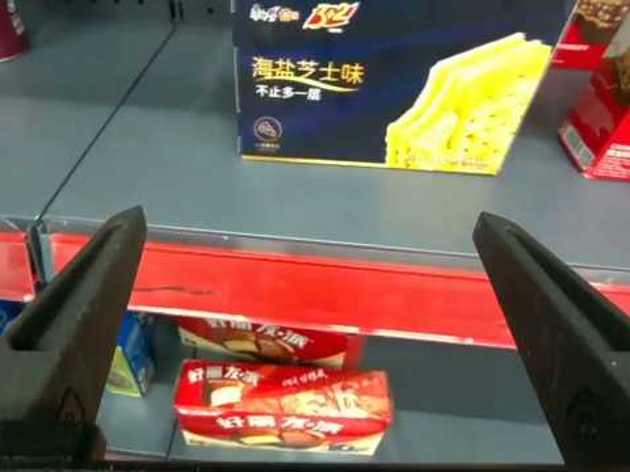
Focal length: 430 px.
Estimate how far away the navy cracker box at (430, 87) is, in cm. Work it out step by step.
Actual size ~ 16.1 cm
Edges: (238, 87), (536, 87)
Apparent size = 536 - 238 = 298 px
Depth = focal length * actual size / apparent size = 430 * 16.1 / 298 = 23.2 cm
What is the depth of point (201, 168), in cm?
27.1
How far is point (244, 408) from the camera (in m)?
0.460
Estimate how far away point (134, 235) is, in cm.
11.7
